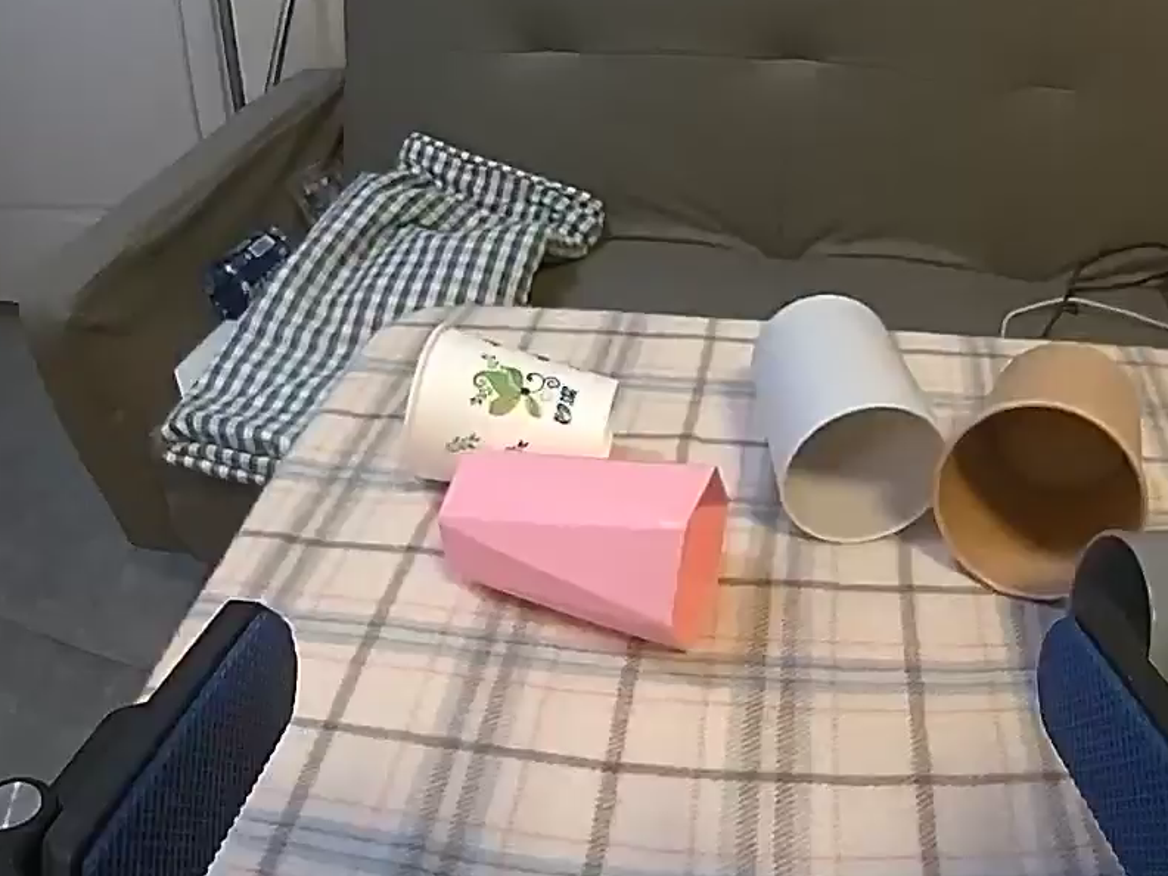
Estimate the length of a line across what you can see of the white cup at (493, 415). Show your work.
True size ~ 8.3 cm
Opposite edges: (410, 395), (609, 445)
Size in pixels = sqrt((609 - 410)**2 + (445 - 395)**2) = 205 px
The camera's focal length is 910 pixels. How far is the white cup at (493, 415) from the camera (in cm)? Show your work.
Depth = focal length * true size / size in pixels = 910 * 8.3 / 205 = 36.8 cm
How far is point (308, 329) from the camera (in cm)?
82.1
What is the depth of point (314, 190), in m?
1.062
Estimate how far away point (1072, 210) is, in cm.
99.7
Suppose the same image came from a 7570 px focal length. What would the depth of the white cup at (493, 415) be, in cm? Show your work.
Depth = focal length * true size / size in pixels = 7570 * 8.3 / 205 = 306.5 cm
